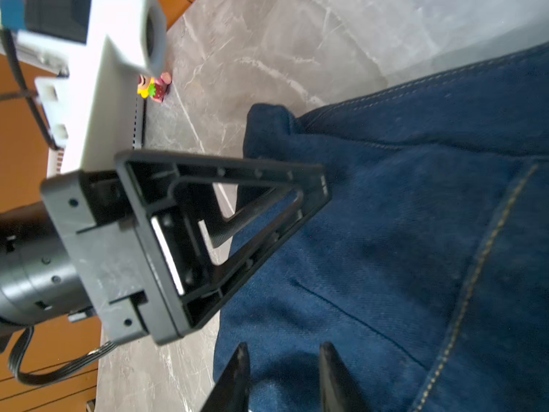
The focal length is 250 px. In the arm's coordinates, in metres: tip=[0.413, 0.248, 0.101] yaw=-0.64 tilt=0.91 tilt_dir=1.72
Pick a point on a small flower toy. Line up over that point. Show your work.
Small flower toy: at (153, 87)
Going straight down, the gripper lands at: (357, 318)
Gap right in the image ~ -0.308 m
Gap up in the image ~ 0.260 m
Image right, in the arm's axes = (cos(yaw), sin(yaw)) = (cos(-0.64), sin(-0.64)) = (0.802, -0.597)
Image up, in the arm's axes = (-sin(yaw), cos(yaw)) = (0.597, 0.802)
Move = gap right * image right + gap up * image up = -0.308 * (0.802, -0.597) + 0.260 * (0.597, 0.802) = (-0.092, 0.392) m
Goal = tip + move = (0.413, 0.248) + (-0.092, 0.392) = (0.321, 0.640) m
Length of the move = sqrt((-0.092)**2 + 0.392**2) = 0.403 m
Lined up already (within 0.02 m)? 0.403 >= 0.02, so no
